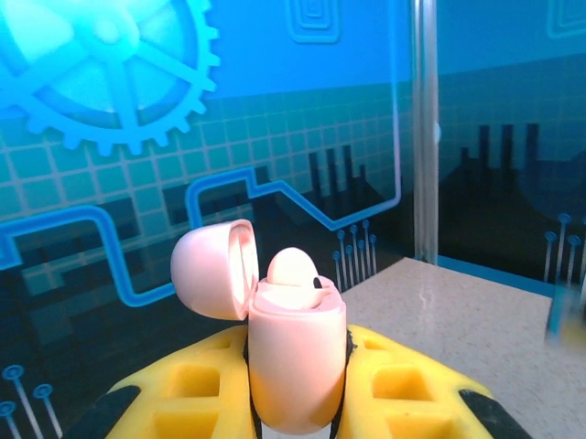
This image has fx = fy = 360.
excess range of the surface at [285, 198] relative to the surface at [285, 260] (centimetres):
52.8
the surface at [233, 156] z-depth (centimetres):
54.4
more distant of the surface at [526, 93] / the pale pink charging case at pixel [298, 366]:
surface at [526, 93]
